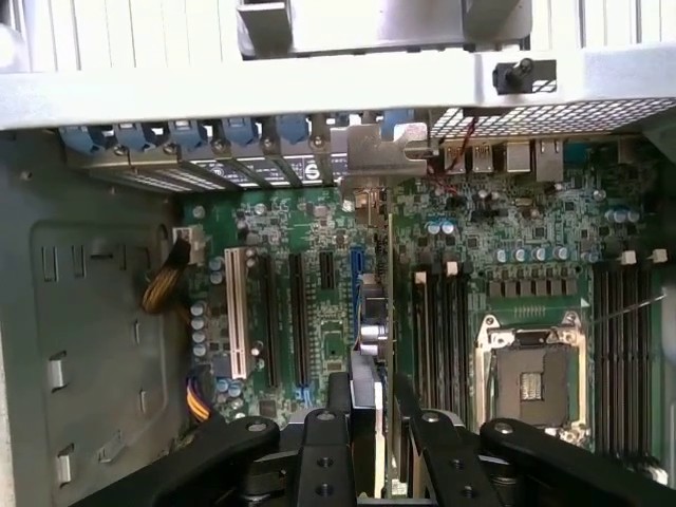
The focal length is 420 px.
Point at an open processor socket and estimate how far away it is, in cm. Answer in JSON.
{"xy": [528, 381], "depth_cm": 28.3}
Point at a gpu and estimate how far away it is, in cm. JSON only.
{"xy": [382, 317], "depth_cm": 14.5}
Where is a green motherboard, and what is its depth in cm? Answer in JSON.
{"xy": [316, 222], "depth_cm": 28.0}
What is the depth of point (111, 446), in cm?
19.5
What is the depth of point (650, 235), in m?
0.277
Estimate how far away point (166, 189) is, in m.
0.250
